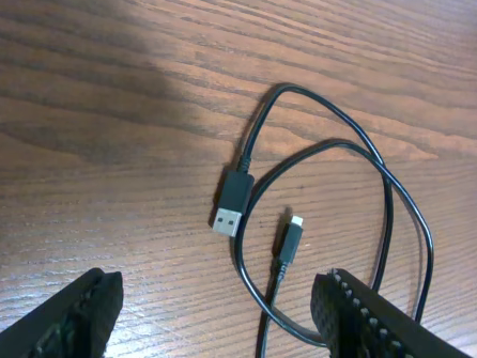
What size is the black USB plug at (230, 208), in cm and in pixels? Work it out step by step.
Real size: about 3.4 cm
Edges: (222, 233), (242, 172)
Size in pixels = sqrt((242 - 222)^2 + (233 - 172)^2) = 64 px
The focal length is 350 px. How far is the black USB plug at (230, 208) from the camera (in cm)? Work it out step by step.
Distance = focal length * real size / size in pixels = 350 * 3.4 / 64 = 18.6 cm
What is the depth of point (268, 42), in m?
0.216
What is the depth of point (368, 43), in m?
0.268
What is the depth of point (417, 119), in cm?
29.3
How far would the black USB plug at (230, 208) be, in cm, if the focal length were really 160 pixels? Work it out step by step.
Distance = focal length * real size / size in pixels = 160 * 3.4 / 64 = 8.5 cm
